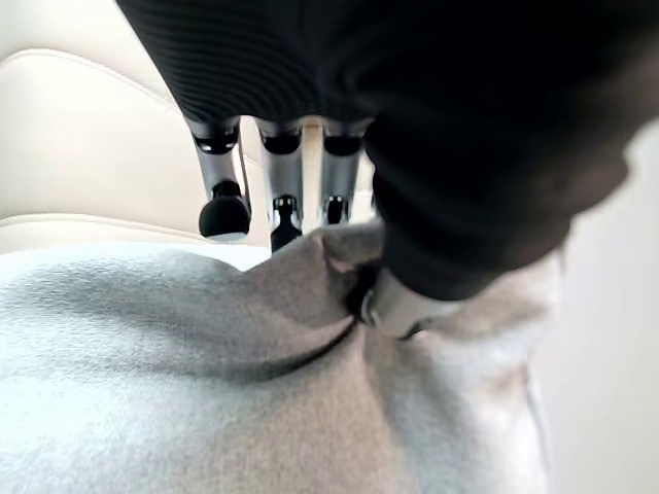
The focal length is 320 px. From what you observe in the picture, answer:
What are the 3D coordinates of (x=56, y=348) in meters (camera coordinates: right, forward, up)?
(-0.081, 0.094, -0.024)

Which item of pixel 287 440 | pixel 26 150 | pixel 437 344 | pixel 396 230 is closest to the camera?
pixel 396 230

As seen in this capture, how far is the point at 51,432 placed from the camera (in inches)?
3.39

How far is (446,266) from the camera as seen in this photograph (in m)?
0.071

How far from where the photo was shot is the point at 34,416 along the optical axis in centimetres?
8.7

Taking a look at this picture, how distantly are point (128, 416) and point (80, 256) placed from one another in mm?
53

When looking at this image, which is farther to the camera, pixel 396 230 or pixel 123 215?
pixel 123 215

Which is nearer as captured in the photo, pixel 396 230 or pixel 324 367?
pixel 396 230

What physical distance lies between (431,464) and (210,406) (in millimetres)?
81

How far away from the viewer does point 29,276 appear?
9.5cm

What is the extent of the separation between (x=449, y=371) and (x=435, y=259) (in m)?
0.079

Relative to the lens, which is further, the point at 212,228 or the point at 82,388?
the point at 212,228

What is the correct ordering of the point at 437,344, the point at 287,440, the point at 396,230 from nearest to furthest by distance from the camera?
the point at 396,230
the point at 287,440
the point at 437,344

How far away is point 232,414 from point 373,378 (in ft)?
0.165

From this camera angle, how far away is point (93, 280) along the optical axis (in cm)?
10.1

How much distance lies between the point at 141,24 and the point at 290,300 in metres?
0.076

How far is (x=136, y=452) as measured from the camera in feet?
0.282

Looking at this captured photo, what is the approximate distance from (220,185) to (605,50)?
0.122m

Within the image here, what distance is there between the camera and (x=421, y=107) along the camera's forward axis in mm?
54

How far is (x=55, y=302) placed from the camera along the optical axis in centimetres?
9.5

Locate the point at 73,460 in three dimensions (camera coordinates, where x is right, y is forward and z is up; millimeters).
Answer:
(-68, 83, -51)

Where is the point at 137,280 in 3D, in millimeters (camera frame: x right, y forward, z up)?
(-64, 104, -5)

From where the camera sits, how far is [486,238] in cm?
6.4
